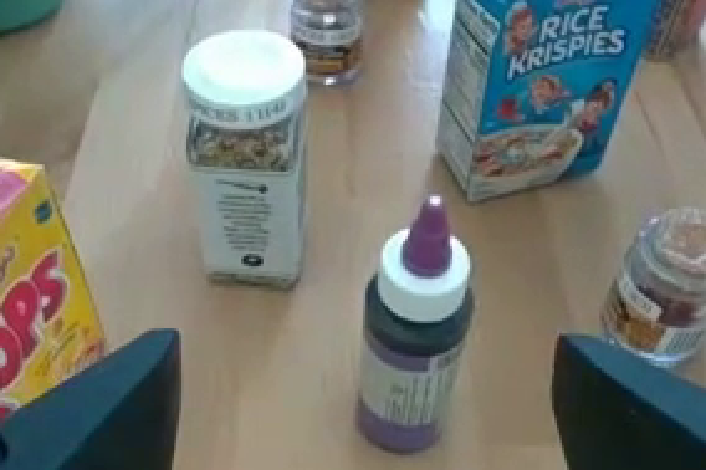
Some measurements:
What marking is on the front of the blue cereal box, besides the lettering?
Cartoon characters and a bowl of cereal
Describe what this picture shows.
A gripper with two dark fingers is over a wooden table holding a small bottle with a pointed tip, a spice container, small jars and cereal boxes.
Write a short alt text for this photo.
Small food containers and boxes on a wooden table, seen from a gripper's camera.
Could you tell me whether the purple-capped bottle near x=413, y=331 would fit into a gap 2 centimeters wide? Write 1 for yes and 0 for no.
0
Find the distance between the white-capped jar near x=244, y=157 and the camera. Roughly is fine.
30 centimeters
Could a parallel gripper set to 8 centimeters close around the white-capped jar near x=244, y=157? Write 1 for yes and 0 for no.
1
